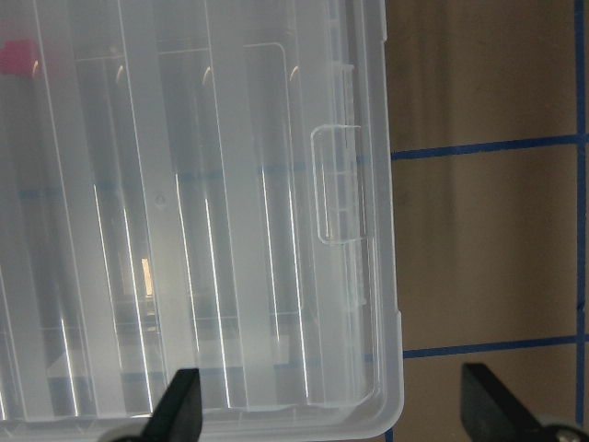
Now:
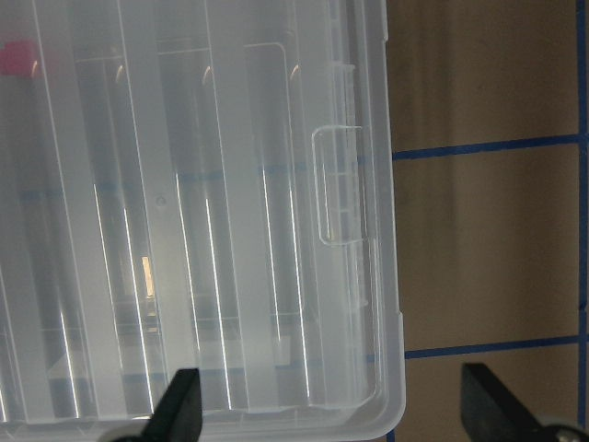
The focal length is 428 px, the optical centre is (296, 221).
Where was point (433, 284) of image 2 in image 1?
[431, 284]
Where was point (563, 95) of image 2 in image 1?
[562, 95]
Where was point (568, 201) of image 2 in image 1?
[566, 201]
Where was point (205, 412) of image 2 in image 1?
[205, 411]
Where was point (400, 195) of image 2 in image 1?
[399, 195]
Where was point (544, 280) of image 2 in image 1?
[543, 280]
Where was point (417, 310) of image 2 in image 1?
[416, 310]
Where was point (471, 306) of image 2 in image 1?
[470, 305]
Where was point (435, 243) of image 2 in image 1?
[434, 243]
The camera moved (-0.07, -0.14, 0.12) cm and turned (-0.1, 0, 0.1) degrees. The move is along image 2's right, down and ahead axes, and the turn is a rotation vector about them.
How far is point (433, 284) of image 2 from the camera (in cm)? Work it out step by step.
Same point in image 1: (431, 284)
Lens distortion: small
With the camera's turn undone = (431, 284) rotated by (0.1, 0, -0.1) degrees = (431, 283)
Shift in x = 431 - 433 = -2 px, too small to triangulate
Depth ≈ 50.7 cm
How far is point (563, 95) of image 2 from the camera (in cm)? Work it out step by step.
Same point in image 1: (562, 95)
Lens distortion: small
With the camera's turn undone = (562, 95) rotated by (0.1, 0, -0.1) degrees = (562, 94)
Shift in x = 562 - 563 = -1 px, too small to triangulate
Depth ≈ 47.3 cm
